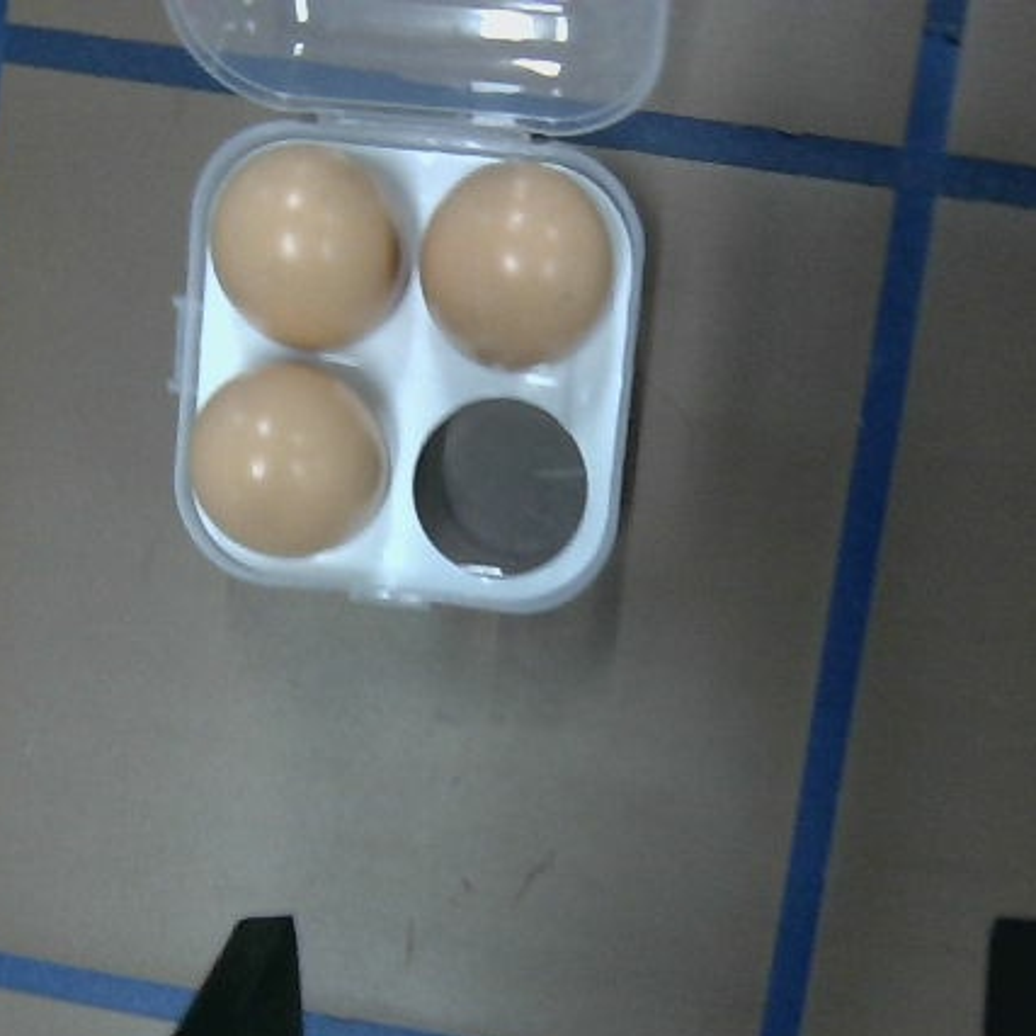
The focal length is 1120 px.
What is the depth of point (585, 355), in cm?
25.5
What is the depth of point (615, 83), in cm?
27.6
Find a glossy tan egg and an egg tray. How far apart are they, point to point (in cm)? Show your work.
Glossy tan egg: pixel (515, 248), depth ≈ 22.5 cm
Egg tray: pixel (413, 377), depth ≈ 26.0 cm
Difference in the image plane ≈ 3.1 cm
Depth difference = 26.0 − 22.5 = 3.5 cm
Distance = √(difference in the image plane² + depth difference²) = √(3.1² + 3.5²) = 4.7 cm
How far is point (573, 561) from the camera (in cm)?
26.1
